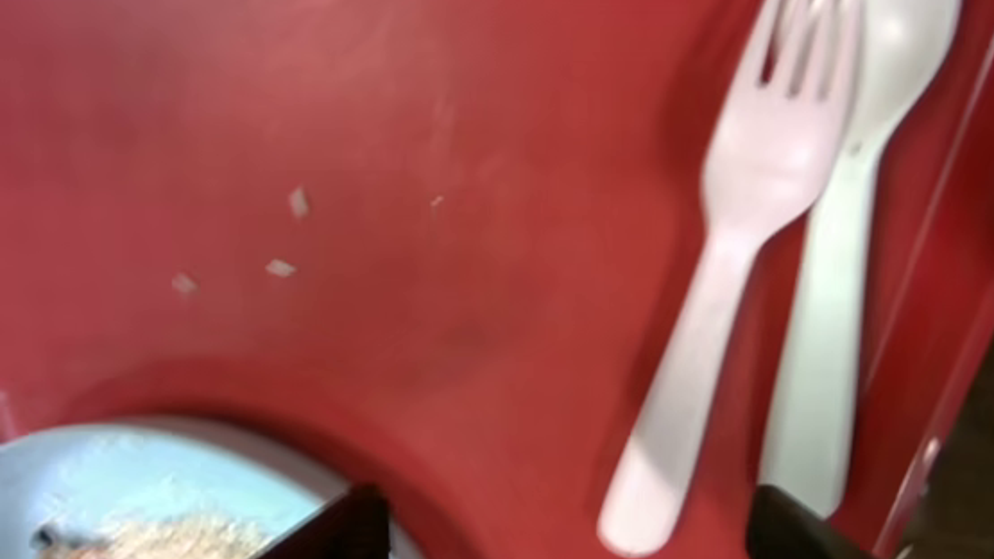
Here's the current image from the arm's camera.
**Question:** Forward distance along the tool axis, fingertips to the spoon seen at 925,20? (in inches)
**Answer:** About 2.2 in.

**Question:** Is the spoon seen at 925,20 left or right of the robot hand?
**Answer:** Right.

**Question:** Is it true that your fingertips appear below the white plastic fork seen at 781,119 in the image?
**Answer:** Yes.

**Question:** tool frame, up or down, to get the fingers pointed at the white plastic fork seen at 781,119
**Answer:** Up.

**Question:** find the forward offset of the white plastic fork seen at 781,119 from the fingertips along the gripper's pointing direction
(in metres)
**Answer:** About 0.051 m.

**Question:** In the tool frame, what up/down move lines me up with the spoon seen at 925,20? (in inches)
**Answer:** 2.9 in up.

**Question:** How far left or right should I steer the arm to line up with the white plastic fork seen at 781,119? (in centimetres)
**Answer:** 4.4 cm right.

